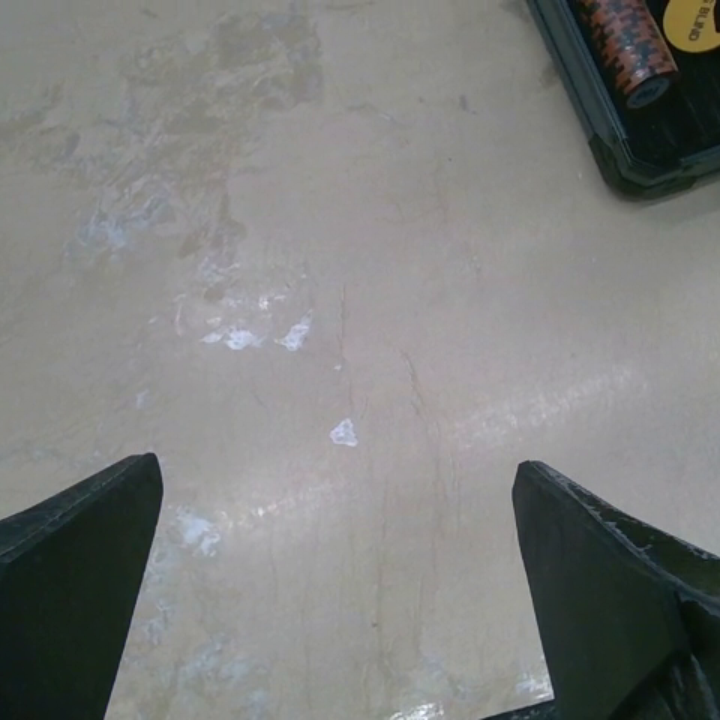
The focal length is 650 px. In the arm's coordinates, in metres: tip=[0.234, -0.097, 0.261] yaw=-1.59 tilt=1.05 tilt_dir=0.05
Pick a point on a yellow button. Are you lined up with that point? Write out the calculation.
Yellow button: pixel (693, 36)
Spot straight below the gripper: (395, 490)
Gap right in the picture ≈ 0.192 m
Gap up in the picture ≈ 0.284 m
Picture right, in the arm's axes = (cos(yaw), sin(yaw)) = (cos(-1.59), sin(-1.59)) = (-0.019, -1.000)
Picture up, in the arm's axes = (-sin(yaw), cos(yaw)) = (1.000, -0.019)
Move = gap right × picture right + gap up × picture up = 0.192 × (-0.019, -1.000) + 0.284 × (1.000, -0.019) = (0.280, -0.197) m
Target = tip + move = (0.234, -0.097) + (0.280, -0.197) = (0.514, -0.294) m
Length of the move = √(0.280² + (-0.197)²) = 0.342 m
Lined up (within 0.02 m)? 0.342 ≥ 0.02, so no
